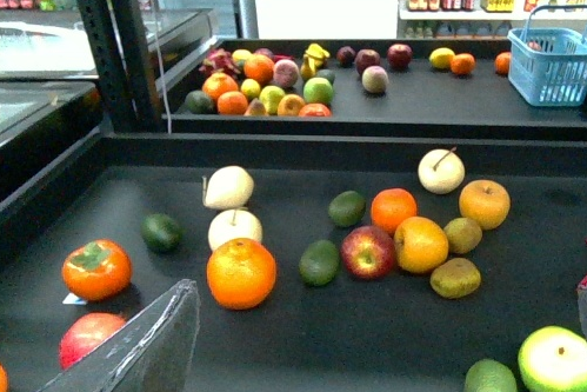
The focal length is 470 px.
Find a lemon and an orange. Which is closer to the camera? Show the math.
Lemon: pixel (442, 57), depth ≈ 166.0 cm
Orange: pixel (241, 268), depth ≈ 62.6 cm
Comparison: 62.6 < 166.0
Closer to the camera: orange
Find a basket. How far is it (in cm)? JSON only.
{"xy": [552, 75], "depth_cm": 131.4}
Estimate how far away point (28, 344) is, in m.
0.61
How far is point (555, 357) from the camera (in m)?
0.51
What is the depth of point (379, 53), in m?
1.79
